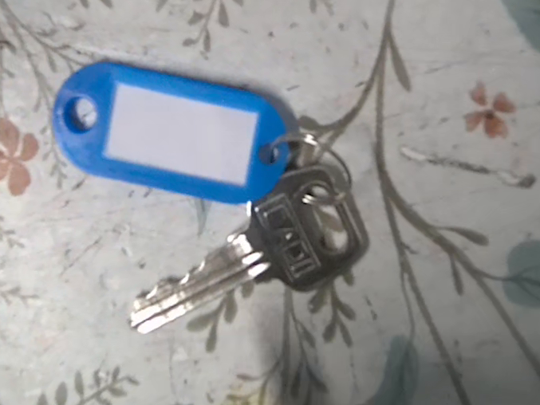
### Rejecting the object shown higher in the frame, which of the small grey key at pixel 300,242 or the blue key tag at pixel 156,130 would be chosen?
the small grey key

### Going straight to the blue key tag at pixel 156,130 from the small grey key at pixel 300,242, does the wrist move toward the image's right or left side?
left

### For a person standing where the camera is and facing the same way, which hand, right or left, is farther from the blue key tag at pixel 156,130?
right

### To crop the blue key tag at pixel 156,130 out of the photo while keeping the small grey key at pixel 300,242, which edge should you trim from: bottom or top?
top

